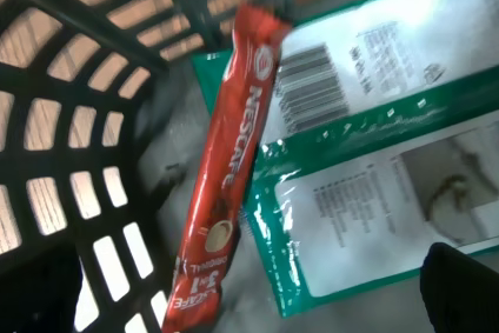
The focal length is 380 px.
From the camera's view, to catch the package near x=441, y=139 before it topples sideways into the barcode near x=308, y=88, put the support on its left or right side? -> left
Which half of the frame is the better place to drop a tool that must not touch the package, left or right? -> left
